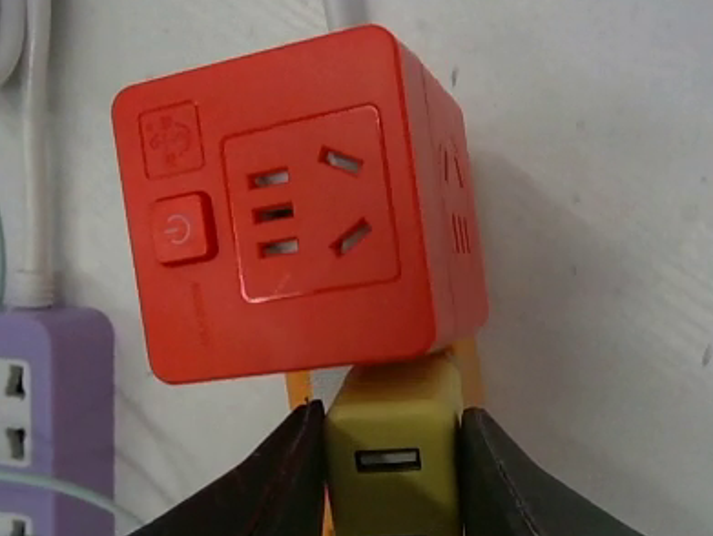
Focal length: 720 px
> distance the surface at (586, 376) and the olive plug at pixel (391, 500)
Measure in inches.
3.8 inches
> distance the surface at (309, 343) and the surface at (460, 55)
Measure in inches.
4.7 inches
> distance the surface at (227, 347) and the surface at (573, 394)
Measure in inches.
4.5 inches
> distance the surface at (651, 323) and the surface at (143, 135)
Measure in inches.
5.5 inches
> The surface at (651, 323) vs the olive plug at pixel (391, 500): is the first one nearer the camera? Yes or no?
no
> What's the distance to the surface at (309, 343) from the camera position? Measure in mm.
129 millimeters
